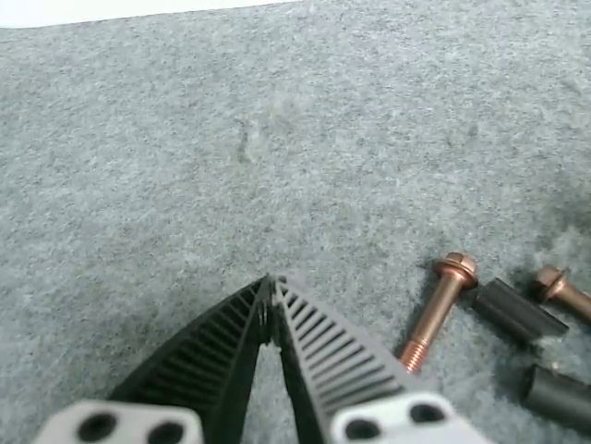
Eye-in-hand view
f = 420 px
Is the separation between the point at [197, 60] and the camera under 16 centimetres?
No.

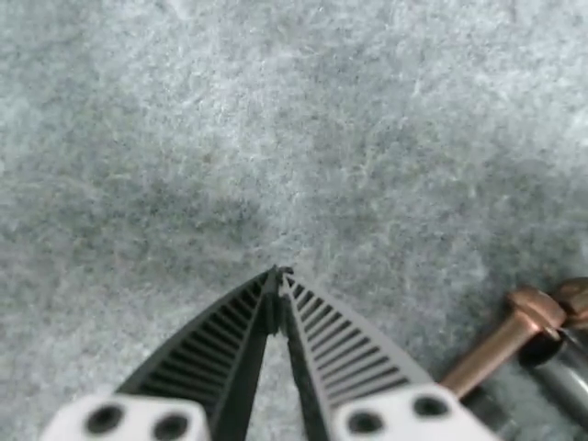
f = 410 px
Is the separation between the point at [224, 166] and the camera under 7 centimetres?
No.

